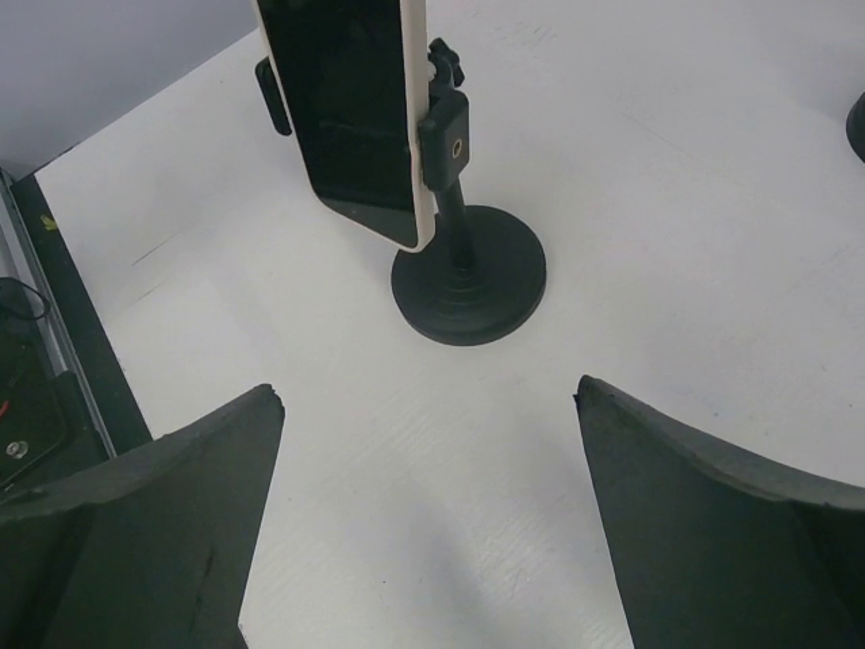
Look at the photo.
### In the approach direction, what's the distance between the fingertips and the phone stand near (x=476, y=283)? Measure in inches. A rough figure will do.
7 inches forward.

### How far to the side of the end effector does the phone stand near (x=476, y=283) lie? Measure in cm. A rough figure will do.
My estimate is 3 centimetres to the right.

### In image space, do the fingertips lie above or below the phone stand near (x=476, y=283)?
In the picture, the fingertips are below the phone stand near (x=476, y=283).

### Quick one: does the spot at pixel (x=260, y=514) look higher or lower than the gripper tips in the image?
The spot at pixel (x=260, y=514) is lower in the image.

